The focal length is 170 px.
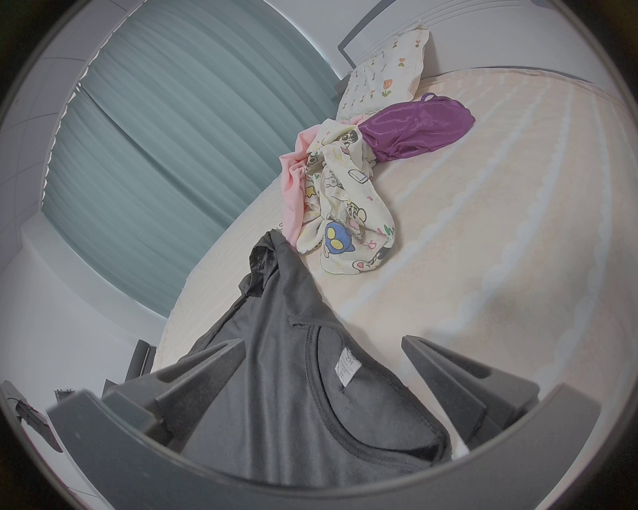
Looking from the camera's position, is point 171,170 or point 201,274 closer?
point 201,274

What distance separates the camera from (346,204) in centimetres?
19.9

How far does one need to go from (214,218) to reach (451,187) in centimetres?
170.5

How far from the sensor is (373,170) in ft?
1.007

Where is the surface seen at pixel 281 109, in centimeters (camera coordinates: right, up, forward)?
(-29.3, 116.1, 110.0)

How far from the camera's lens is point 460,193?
0.513ft

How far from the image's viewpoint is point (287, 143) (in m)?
1.265

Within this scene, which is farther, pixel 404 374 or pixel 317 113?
pixel 317 113

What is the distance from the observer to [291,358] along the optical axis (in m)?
0.163

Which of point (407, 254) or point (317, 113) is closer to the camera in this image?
point (407, 254)

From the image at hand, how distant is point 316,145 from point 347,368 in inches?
11.94

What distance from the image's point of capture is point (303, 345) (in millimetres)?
168

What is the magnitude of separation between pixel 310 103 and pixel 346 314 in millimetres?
1624

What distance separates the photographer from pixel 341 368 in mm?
132

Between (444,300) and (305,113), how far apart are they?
63.32 inches

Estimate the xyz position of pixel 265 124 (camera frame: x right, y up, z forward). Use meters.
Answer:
(-0.419, 1.044, 1.132)

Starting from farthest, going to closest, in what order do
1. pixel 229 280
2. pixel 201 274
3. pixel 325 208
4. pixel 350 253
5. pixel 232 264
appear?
pixel 201 274 → pixel 232 264 → pixel 229 280 → pixel 325 208 → pixel 350 253

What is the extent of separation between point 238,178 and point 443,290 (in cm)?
157.5

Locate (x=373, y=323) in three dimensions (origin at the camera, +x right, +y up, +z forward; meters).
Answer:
(0.050, -0.061, 0.145)

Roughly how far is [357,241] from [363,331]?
0.313 ft

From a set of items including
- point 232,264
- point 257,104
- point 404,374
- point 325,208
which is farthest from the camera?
point 257,104

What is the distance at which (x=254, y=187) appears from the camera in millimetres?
1388

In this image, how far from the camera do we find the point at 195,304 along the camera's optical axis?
1.888 ft
